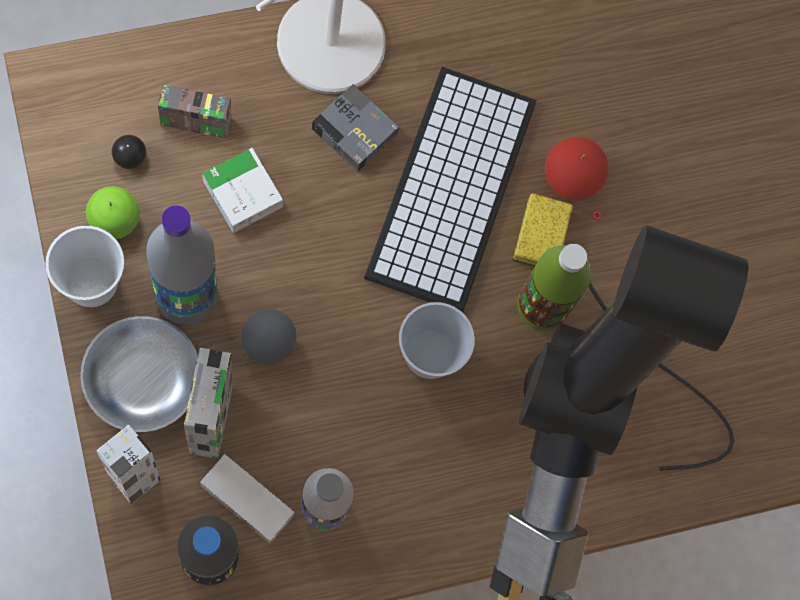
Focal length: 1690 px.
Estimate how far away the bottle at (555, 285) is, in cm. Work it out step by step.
Real size ≈ 6.2 cm
Endpoints: (533, 271), (577, 300)
Size in pixels = sqrt((577 - 533)^2 + (300 - 271)^2) = 53 px
Depth = focal length * real size / size in pixels = 1690 * 6.2 / 53 = 197.7 cm
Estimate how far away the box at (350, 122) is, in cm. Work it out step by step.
Real size ≈ 8.6 cm
Endpoints: (331, 104), (379, 150)
Size in pixels = sqrt((379 - 331)^2 + (150 - 104)^2) = 66 px
Depth = focal length * real size / size in pixels = 1690 * 8.6 / 66 = 220.2 cm
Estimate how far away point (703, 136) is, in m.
2.19
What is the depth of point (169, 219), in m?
1.78
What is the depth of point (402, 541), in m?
2.02
